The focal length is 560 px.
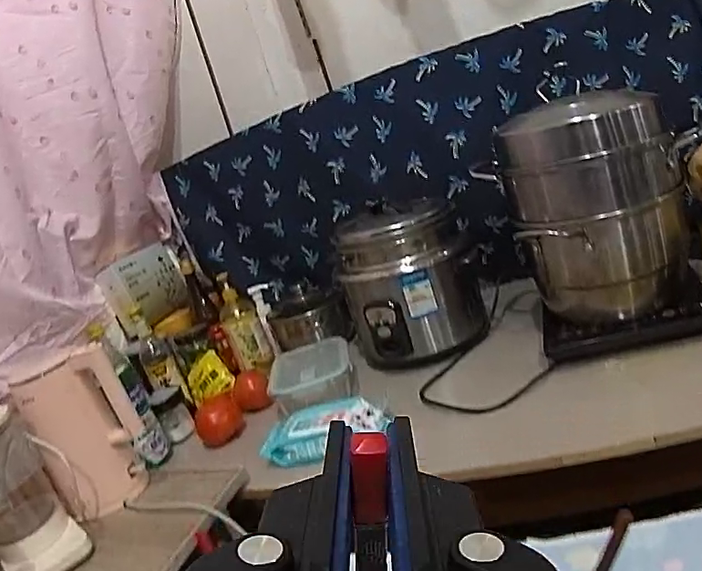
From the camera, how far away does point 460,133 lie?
110.3 cm

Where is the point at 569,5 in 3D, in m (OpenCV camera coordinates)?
(0.467, -0.610, 1.053)

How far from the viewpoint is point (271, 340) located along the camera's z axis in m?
1.231

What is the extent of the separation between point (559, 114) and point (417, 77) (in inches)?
17.06

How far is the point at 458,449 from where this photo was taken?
70.3cm

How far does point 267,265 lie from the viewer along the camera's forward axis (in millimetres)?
1382

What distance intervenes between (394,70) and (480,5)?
10.23 inches

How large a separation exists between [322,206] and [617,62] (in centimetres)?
70.9

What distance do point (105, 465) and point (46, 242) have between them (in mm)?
513

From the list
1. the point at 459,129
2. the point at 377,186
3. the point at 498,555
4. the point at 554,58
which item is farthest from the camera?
the point at 377,186

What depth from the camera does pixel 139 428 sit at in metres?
0.769

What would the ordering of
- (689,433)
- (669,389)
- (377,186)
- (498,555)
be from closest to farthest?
(498,555) → (689,433) → (669,389) → (377,186)

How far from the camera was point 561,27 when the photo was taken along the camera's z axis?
96.9 centimetres

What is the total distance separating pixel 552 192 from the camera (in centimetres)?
76.2

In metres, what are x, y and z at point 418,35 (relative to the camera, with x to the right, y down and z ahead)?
(0.148, -0.559, 1.169)

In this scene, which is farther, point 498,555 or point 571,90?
point 571,90

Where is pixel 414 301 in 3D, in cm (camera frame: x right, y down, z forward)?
(10.6, 2.7, 94.2)

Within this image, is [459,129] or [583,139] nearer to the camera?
[583,139]

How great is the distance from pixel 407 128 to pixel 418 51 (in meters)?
0.206

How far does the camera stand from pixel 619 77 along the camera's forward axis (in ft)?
3.178

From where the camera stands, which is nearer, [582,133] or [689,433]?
[689,433]

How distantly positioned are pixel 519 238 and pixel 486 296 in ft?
1.143

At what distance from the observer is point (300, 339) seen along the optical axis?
1.201 m
